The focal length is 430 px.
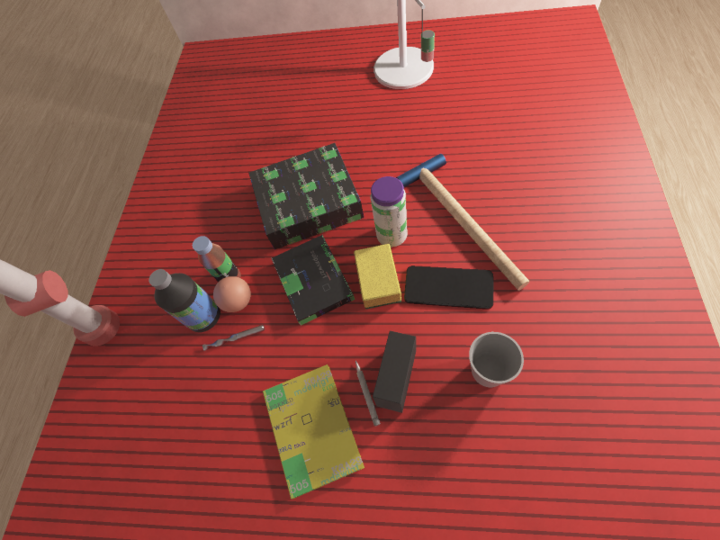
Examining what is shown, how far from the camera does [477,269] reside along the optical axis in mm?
783

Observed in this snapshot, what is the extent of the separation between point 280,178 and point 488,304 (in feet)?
1.578

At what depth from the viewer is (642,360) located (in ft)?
2.236

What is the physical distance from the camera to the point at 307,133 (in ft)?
3.320

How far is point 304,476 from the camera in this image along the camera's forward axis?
650 mm

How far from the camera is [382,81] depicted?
104.9 centimetres

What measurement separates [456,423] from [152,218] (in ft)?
2.499

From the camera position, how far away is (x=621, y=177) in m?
0.848

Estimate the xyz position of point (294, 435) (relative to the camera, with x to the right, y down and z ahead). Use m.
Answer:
(-0.104, 0.264, 0.680)

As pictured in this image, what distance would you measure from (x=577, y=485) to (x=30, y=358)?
83.10 inches

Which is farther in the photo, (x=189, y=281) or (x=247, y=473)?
(x=189, y=281)

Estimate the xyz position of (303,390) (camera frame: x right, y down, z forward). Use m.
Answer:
(-0.094, 0.201, 0.713)

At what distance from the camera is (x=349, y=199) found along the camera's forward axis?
832 mm

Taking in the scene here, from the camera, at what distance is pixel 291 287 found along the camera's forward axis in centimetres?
79.5

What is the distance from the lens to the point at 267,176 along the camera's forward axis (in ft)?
2.906

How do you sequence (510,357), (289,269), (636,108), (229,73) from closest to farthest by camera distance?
(510,357)
(289,269)
(229,73)
(636,108)

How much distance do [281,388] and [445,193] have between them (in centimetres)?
48.5

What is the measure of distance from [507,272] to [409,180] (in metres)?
0.278

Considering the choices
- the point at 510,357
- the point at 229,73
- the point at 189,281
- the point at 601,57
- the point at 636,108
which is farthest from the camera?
the point at 636,108

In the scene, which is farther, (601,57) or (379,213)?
(601,57)

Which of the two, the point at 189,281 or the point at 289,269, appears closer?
the point at 189,281

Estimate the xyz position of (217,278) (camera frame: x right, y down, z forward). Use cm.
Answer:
(-27.0, 1.6, 80.6)

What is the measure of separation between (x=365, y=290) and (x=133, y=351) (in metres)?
0.452
